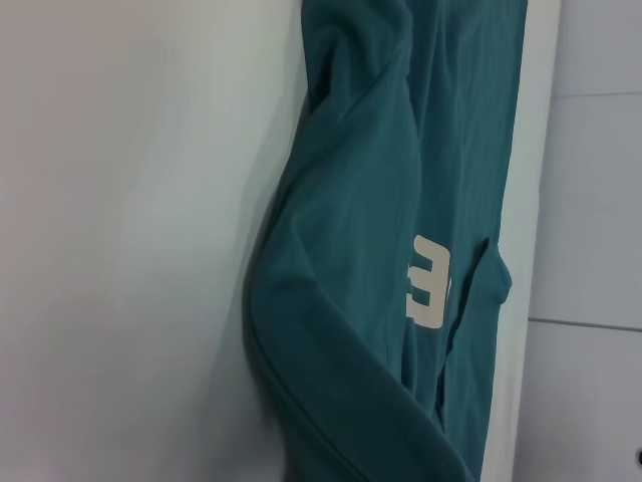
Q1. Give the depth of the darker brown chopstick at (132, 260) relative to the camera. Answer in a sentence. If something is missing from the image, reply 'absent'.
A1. absent

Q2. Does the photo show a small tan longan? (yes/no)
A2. no

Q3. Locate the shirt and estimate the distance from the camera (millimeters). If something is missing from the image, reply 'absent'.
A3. (381, 251), 271mm

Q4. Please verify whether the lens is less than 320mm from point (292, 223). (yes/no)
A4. yes

